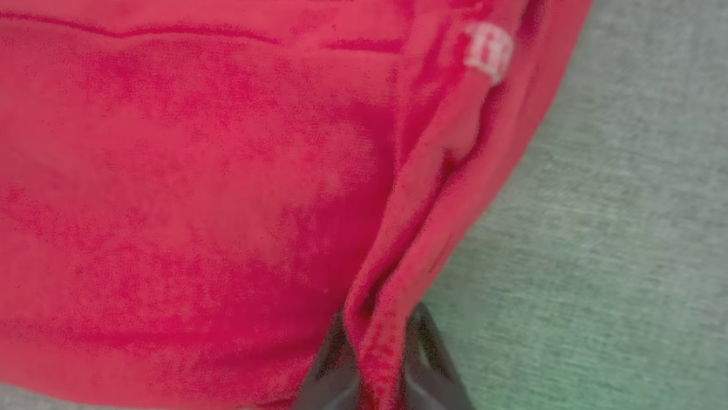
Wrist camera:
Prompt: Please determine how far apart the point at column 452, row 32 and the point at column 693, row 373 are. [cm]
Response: About 8.6 centimetres

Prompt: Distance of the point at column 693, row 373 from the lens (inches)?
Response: About 3.4 inches

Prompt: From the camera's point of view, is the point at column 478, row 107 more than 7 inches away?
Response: No

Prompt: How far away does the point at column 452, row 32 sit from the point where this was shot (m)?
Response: About 0.082 metres

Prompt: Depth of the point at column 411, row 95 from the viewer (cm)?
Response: About 8.2 centimetres

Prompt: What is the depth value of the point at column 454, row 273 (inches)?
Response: About 3.5 inches

